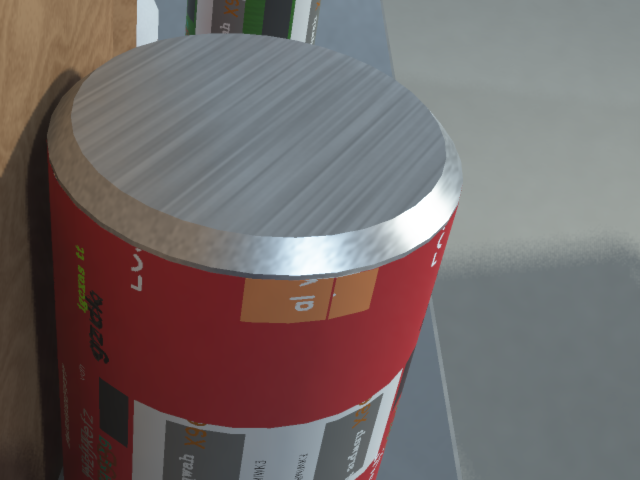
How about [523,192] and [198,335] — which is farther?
[523,192]

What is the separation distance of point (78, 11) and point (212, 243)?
2.71 inches

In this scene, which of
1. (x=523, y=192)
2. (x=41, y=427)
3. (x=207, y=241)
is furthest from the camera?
(x=523, y=192)

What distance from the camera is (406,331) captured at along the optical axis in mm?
162

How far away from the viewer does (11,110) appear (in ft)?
0.47

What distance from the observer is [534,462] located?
1.34m

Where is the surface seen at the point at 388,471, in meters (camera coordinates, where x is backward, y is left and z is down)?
(-0.241, -0.018, 0.062)

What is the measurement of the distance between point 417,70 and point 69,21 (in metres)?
2.16

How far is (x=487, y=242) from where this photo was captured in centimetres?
175.4

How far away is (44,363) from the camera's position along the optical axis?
0.19 metres

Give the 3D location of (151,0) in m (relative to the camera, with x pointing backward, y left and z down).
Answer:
(-0.284, 0.053, -0.075)

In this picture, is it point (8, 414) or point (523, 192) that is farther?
point (523, 192)

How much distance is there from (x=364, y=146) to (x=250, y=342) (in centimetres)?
4.1

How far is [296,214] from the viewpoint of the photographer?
140 millimetres

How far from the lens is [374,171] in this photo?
153 millimetres

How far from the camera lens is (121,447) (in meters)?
0.17

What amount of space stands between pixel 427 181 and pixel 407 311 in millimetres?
23
